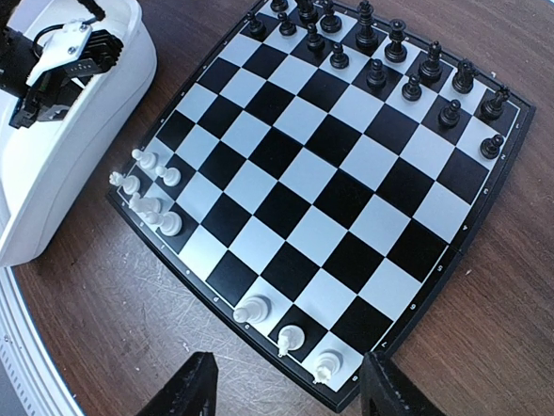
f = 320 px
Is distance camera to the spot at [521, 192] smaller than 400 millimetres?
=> Yep.
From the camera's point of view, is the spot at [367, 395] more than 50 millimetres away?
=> Yep.
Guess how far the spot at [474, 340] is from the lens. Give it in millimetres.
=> 190
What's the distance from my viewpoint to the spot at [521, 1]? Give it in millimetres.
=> 221
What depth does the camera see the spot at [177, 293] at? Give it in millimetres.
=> 259
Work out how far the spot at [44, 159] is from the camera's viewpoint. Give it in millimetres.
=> 229
